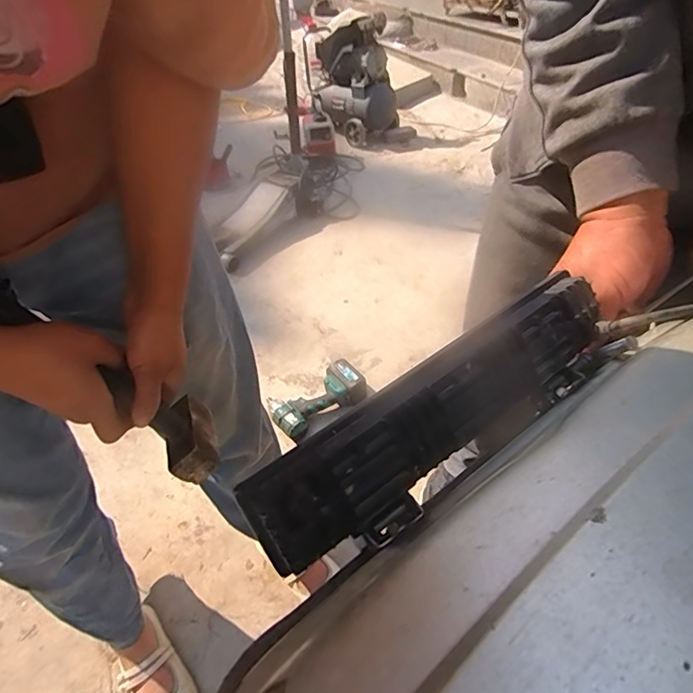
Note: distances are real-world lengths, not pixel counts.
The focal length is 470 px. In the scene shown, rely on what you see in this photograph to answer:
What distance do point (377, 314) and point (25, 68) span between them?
51.74 inches

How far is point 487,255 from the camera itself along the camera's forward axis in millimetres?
659

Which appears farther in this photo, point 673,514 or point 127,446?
point 127,446

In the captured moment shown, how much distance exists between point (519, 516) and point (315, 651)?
10.6 cm

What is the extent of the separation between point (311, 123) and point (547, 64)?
2.198 meters

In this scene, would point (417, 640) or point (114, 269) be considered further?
point (114, 269)

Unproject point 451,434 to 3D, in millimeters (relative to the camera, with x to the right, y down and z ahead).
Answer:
(64, 53, 285)

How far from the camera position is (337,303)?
5.152 feet

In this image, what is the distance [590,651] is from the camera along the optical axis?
0.511ft

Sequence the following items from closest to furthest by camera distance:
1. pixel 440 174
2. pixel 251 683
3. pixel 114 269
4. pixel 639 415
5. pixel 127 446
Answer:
pixel 251 683
pixel 639 415
pixel 114 269
pixel 127 446
pixel 440 174

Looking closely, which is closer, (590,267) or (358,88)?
(590,267)

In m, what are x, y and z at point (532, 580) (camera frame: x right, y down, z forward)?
(0.072, 0.090, 0.181)

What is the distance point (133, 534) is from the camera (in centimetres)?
101.9

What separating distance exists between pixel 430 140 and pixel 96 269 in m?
2.517

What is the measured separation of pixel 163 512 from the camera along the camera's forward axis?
1.062m

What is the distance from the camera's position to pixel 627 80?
0.346m

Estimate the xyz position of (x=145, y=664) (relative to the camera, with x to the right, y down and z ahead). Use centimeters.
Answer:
(-34.0, 53.7, 78.7)

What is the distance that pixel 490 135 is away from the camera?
2462mm

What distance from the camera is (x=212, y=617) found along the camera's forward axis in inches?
35.08

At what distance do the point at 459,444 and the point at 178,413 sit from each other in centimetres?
31.0

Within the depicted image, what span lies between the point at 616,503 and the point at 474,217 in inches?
73.71

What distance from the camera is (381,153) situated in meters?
2.517

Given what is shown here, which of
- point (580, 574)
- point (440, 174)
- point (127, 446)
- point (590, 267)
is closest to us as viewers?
point (580, 574)
